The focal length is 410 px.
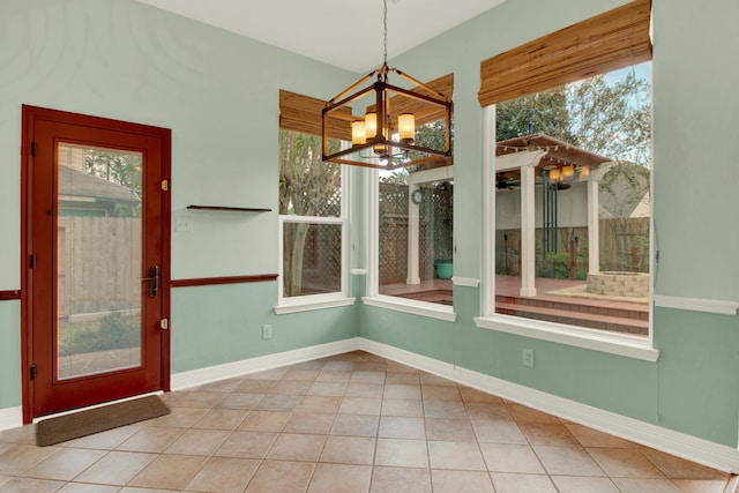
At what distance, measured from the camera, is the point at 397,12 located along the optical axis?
3270mm

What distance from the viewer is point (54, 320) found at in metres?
2.82

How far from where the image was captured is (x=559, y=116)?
9.80ft

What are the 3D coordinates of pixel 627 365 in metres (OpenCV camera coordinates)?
(1.59, 0.73, 2.51)

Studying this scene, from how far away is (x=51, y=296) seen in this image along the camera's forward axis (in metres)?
2.80

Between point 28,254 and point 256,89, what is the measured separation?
86.6 inches

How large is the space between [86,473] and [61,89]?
8.08 feet

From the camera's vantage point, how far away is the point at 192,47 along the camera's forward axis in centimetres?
337

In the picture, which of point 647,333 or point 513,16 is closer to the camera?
point 647,333

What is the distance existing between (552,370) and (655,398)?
0.62m

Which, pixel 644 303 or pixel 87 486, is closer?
pixel 87 486

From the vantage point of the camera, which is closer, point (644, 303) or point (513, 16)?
point (644, 303)

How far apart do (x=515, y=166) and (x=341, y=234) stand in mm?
1989

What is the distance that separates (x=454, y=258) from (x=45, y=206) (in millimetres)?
3081

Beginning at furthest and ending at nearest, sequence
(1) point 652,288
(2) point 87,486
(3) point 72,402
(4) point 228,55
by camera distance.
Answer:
(4) point 228,55
(3) point 72,402
(1) point 652,288
(2) point 87,486

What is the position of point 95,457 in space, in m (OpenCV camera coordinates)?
(-1.54, 1.19, 2.29)

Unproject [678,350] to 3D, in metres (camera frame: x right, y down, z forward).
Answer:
(1.77, 0.59, 2.33)

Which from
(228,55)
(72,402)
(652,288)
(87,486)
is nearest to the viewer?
(87,486)

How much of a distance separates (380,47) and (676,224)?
2.88 meters

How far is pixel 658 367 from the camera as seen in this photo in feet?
7.86

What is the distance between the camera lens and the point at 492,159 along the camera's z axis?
3.33 meters

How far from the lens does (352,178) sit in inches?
178

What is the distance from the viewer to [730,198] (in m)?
2.15
